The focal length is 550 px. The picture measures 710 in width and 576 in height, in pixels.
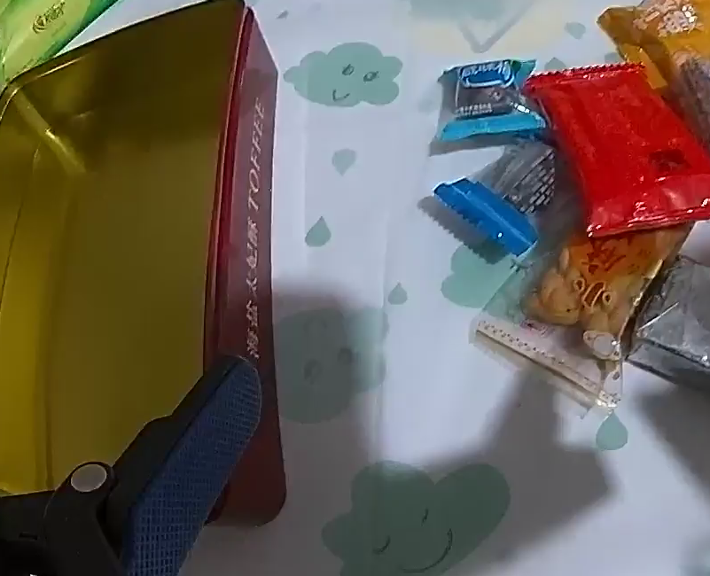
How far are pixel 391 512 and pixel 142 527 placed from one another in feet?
0.403

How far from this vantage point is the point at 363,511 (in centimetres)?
18.3

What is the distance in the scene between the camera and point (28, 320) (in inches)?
10.14

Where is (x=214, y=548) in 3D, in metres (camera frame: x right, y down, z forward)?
(-0.059, 0.100, 0.191)

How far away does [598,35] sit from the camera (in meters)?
0.240

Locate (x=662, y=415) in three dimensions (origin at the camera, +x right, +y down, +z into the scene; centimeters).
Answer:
(10.4, 4.9, 16.7)

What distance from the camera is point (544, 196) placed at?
19.2 centimetres

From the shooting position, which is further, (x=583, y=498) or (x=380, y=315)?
(x=380, y=315)

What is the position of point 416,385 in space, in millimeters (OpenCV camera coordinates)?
(21, 35, 196)

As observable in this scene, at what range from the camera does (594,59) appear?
234 millimetres

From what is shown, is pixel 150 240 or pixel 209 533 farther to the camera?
pixel 150 240

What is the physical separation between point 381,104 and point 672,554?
230 mm

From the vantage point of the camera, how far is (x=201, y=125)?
0.277 metres

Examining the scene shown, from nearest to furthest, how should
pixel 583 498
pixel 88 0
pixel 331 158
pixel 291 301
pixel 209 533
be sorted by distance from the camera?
pixel 583 498, pixel 209 533, pixel 291 301, pixel 331 158, pixel 88 0

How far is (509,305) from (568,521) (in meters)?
0.083

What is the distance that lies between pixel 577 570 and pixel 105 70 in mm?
333

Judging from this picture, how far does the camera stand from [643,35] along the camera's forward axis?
0.216 metres

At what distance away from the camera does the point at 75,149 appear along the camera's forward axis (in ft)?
0.984

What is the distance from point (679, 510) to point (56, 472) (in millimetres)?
259

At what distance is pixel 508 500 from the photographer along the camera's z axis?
0.172m

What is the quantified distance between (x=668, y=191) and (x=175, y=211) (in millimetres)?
218

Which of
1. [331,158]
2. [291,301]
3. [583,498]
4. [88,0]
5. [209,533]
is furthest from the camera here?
[88,0]
